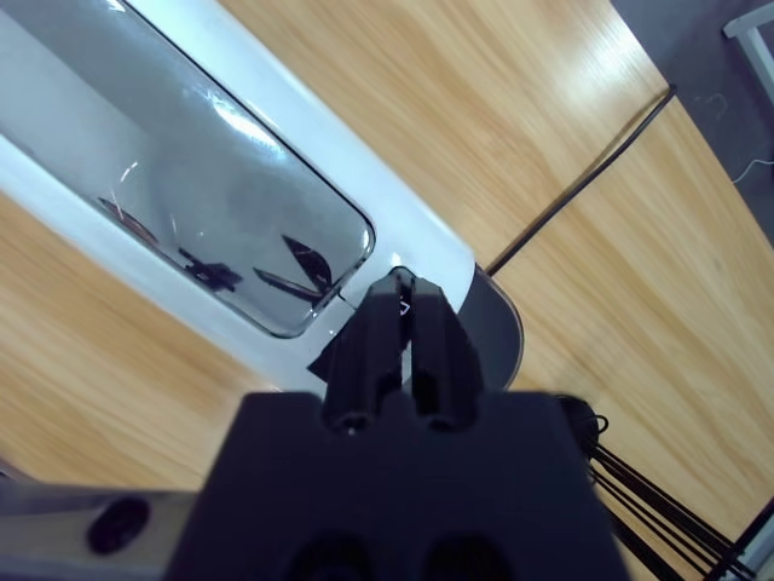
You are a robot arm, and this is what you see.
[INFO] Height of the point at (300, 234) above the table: 22 cm.
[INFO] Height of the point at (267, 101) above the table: 21 cm.
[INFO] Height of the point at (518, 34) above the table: 0 cm.
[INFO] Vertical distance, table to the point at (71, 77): 22 cm.
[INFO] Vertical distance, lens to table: 34 cm.
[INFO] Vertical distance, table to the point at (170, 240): 22 cm.
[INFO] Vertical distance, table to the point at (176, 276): 21 cm.
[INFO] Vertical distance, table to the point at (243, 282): 22 cm.
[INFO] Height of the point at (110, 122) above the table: 22 cm.
